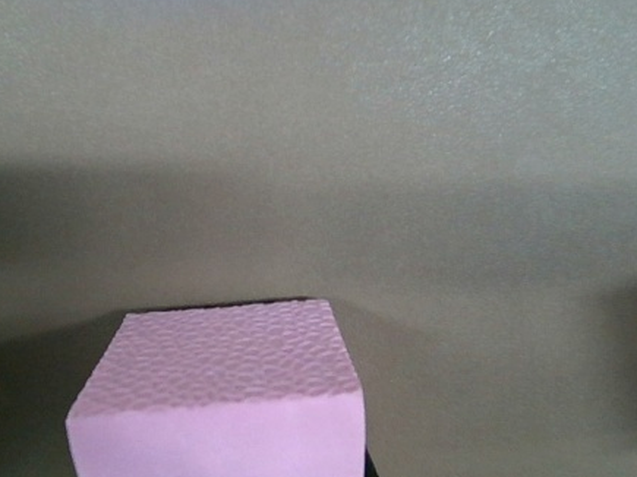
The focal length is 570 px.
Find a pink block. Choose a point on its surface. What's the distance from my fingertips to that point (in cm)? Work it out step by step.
Where the fingertips would meet: at (240, 461), depth ≈ 16.4 cm
Pink block: at (217, 420), depth ≈ 10.5 cm
Forward = object depth - fingertip depth = 10.5 - 16.4 = -5.9 cm
Right of the fingertips ≈ 0.0 cm
Down from the fingertips ≈ -2.9 cm
Straight-line distance = √(forward² + right² + down²) = √((-5.9)² + 0.0² + (-2.9)²) = 6.6 cm
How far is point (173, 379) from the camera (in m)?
0.116
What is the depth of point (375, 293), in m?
0.173
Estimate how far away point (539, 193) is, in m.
0.168
